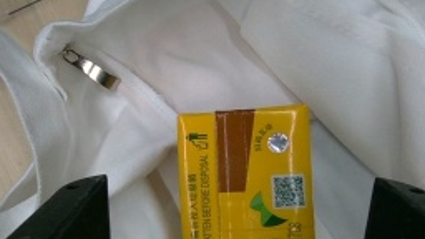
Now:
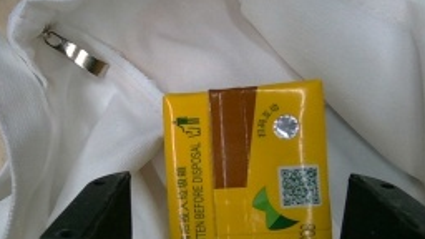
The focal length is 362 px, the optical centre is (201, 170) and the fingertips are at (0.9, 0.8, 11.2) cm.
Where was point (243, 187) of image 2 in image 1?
[243, 191]
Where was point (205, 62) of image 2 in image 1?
[207, 79]
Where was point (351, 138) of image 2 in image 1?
[338, 149]
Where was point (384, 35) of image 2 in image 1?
[366, 59]
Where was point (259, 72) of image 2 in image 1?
[256, 89]
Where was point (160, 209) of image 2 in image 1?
[165, 210]
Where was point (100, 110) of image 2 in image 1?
[112, 120]
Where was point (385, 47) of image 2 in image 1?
[368, 69]
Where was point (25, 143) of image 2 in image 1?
[49, 150]
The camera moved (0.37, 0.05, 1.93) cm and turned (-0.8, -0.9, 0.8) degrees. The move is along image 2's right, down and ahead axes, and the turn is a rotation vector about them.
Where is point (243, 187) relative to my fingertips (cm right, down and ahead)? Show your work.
In image 1: (243, 191)
Lens distortion: small
Corrected for the turn = (243, 191) rotated by (0.8, 0.9, -0.8) degrees = (249, 185)
Parallax in x = 249 − 243 = 6 px, too small to triangulate
Depth by eye ≈ 8.6 cm
Right of the camera = (x − centre x) × depth ÷ focal length = (243 − 201) × 8.6 ÷ 362 = 1.0 cm
Down from the camera = (y − centre y) × depth ÷ focal length = (187 − 170) × 8.6 ÷ 362 = 0.4 cm
From the fingertips = (right, down, depth) − fingertips = (1.0, 0.4, 8.6) − (0.9, 0.8, 11.2) = (0.1, -0.4, -2.6) cm
Would closing now pinch that exact spot? maybe
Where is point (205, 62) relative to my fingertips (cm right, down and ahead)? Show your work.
In image 1: (207, 79)
Lens distortion: small
Corrected for the turn = (207, 79) rotated by (0.8, 0.9, -0.8) degrees = (211, 73)
Parallax in y = 73 − 62 = 11 px
Pixels from centre = 73 − 170 = -97 px
Depth = (focal length × move down − pixels from centre × move ahead) ÷ parallax = (362 × 0.05 − (-97) × 1.93) ÷ 11 = (18.1 − (-187.21)) ÷ 11 = 205.31 ÷ 11 = 18.7 cm
Right of the camera = (x − centre x) × depth ÷ focal length = (205 − 201) × 18.7 ÷ 362 = 0.2 cm
Down from the camera = (y − centre y) × depth ÷ focal length = (62 − 170) × 18.7 ÷ 362 = -5.6 cm
From the fingertips = (right, down, depth) − fingertips = (0.2, -5.6, 18.7) − (0.9, 0.8, 11.2) = (-0.7, -6.4, 7.5) cm
Would closing now pinch that exact spot? no
